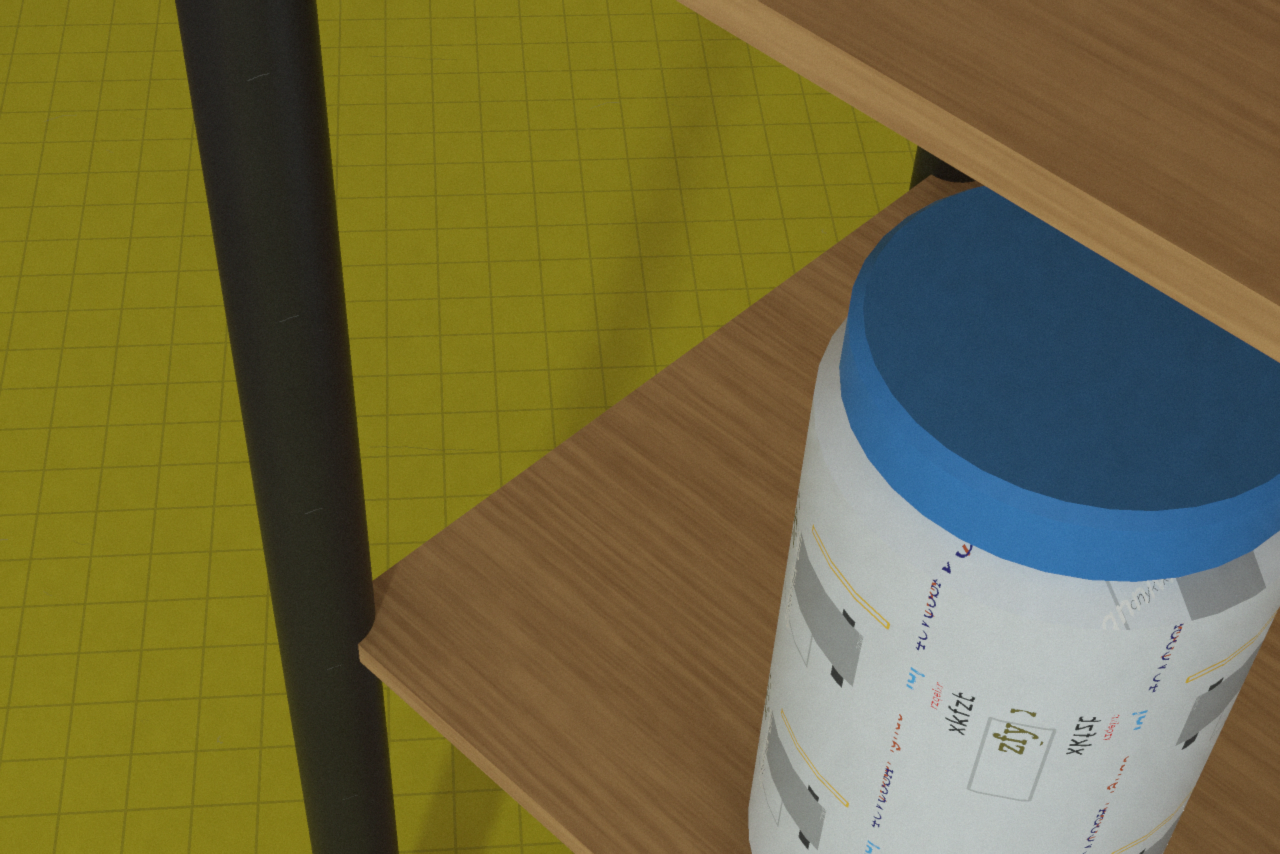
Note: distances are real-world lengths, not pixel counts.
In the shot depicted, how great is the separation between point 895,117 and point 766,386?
264mm

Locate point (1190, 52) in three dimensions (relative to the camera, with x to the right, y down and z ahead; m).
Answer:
(0.062, -0.042, 0.221)

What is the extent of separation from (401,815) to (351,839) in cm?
17.2

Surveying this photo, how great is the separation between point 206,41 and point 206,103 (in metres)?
0.01

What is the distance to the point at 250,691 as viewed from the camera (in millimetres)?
678

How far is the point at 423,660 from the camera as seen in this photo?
421 mm

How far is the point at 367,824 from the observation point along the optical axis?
47.6 cm

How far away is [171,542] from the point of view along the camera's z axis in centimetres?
72.1

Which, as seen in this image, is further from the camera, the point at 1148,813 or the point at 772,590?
the point at 772,590

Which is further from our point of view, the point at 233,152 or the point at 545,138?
the point at 545,138

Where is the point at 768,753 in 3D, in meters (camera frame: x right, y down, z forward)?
(0.024, 0.060, 0.360)

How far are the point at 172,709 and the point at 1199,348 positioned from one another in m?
0.47

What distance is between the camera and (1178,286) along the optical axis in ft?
0.66

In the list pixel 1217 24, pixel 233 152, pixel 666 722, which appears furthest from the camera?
pixel 666 722

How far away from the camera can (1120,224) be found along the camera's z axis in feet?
0.66

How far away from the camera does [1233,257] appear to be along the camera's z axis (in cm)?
19.8

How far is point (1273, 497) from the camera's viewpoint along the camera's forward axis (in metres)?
0.27
